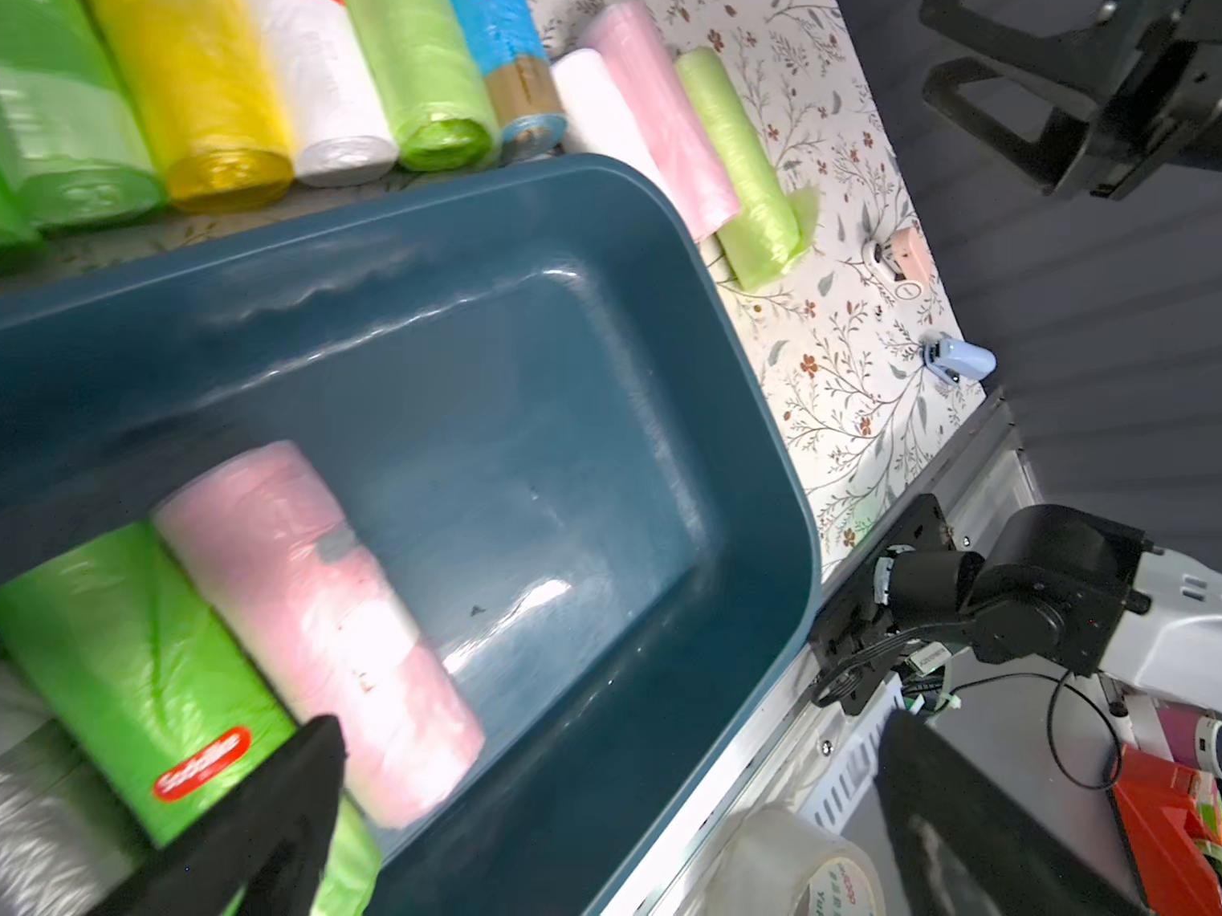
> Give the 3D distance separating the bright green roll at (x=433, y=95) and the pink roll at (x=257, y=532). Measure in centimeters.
19
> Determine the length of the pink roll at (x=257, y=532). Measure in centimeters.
13
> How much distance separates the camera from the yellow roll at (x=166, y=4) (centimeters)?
19
